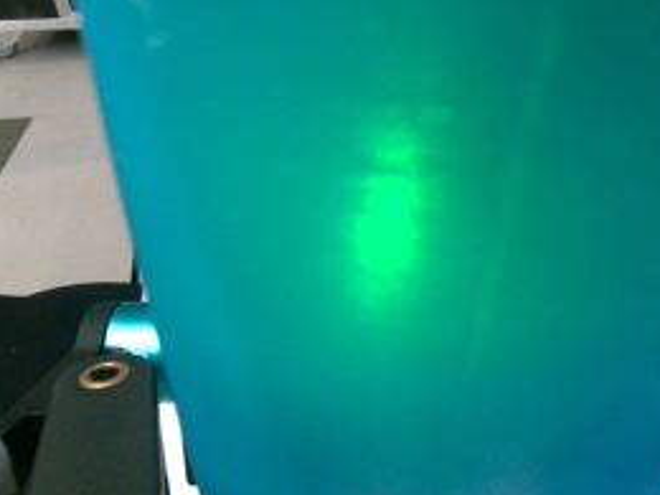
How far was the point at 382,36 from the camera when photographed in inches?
1.51

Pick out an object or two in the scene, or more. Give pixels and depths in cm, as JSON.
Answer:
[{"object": "blue bottle wall", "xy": [427, 227], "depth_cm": 4.5}]

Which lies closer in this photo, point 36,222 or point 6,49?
point 36,222

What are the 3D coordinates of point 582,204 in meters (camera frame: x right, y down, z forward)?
(0.020, -0.003, 0.044)

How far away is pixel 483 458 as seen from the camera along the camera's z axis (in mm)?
61

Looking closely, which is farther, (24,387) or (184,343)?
(24,387)

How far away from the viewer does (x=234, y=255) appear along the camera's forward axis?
0.050 metres

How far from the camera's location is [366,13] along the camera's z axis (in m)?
0.038

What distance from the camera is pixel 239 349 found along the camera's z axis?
0.187 ft

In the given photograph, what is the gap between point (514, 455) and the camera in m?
0.061

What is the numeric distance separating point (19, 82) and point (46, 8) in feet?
0.856

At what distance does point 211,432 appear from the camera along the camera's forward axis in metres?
0.069

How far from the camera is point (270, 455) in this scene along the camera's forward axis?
65 mm

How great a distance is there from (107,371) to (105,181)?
4.709 feet

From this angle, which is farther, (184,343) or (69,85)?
(69,85)

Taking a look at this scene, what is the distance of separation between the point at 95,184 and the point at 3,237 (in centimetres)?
24.6

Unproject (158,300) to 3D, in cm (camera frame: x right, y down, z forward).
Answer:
(-1.9, 0.6, 6.0)
